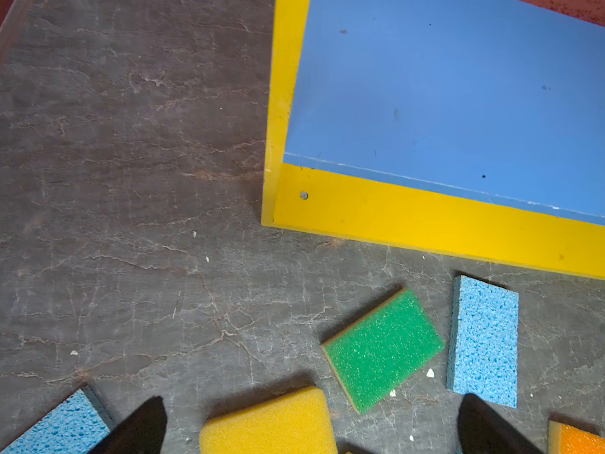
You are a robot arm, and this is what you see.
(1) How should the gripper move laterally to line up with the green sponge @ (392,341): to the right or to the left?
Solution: right
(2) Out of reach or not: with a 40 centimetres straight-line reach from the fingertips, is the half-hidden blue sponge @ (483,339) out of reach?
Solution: no
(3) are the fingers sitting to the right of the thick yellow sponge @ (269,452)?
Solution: yes
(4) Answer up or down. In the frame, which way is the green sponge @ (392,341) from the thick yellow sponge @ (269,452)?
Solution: up
